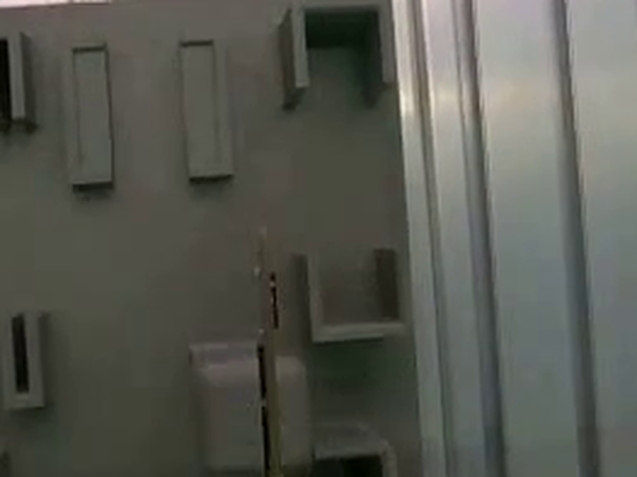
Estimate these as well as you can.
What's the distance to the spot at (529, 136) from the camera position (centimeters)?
roughly 41.3 cm

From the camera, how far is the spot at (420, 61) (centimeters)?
roughly 40.9 cm

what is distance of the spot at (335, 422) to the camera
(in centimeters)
roughly 39.1 cm

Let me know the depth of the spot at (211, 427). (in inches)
roughly 9.8 in

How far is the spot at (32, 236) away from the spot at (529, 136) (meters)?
roughly 0.210 m

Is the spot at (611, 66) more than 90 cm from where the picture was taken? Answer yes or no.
no

